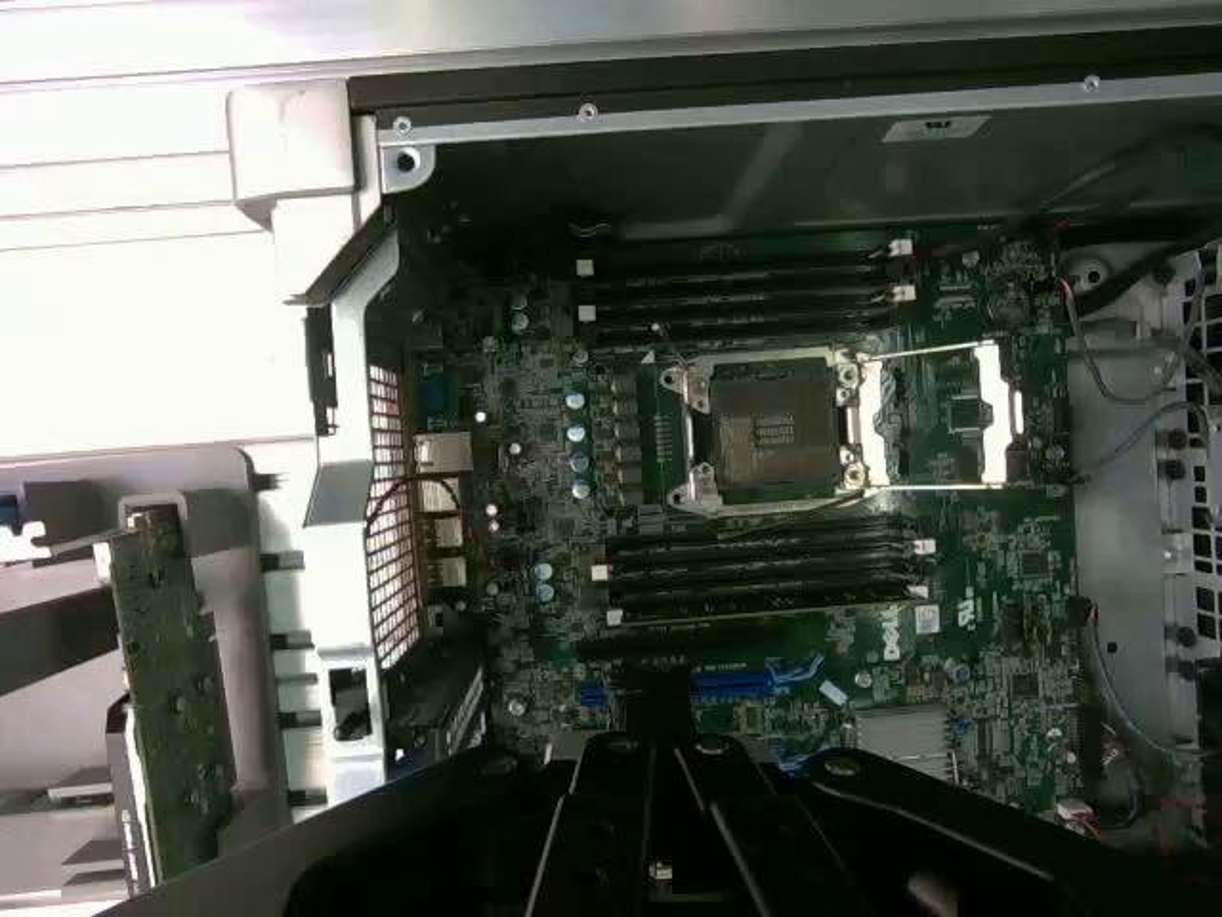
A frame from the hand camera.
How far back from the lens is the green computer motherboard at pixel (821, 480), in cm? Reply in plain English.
The camera is 35.3 centimetres from the green computer motherboard at pixel (821, 480).
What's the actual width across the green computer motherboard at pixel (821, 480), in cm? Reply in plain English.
About 30.5 centimetres across.
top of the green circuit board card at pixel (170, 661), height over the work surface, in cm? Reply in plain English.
Its top is 7.9 centimetres up.
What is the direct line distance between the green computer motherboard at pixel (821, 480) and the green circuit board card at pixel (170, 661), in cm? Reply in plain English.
approx 29.6 centimetres
